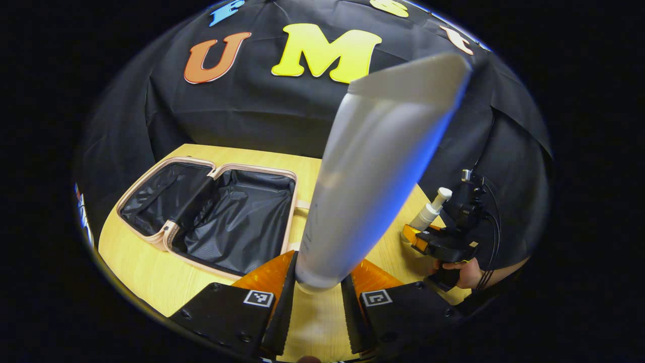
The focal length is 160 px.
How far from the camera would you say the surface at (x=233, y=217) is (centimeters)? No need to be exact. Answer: ~30 centimeters.
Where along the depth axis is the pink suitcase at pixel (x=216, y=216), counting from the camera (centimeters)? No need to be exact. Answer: ~29 centimeters.
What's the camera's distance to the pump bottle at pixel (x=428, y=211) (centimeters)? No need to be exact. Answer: ~27 centimeters.
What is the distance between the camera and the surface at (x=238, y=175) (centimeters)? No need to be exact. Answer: ~39 centimeters.
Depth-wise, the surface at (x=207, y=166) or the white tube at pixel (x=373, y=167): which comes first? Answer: The white tube at pixel (x=373, y=167).
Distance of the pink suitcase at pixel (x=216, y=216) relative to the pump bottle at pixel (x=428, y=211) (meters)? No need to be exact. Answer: ~0.45 meters.
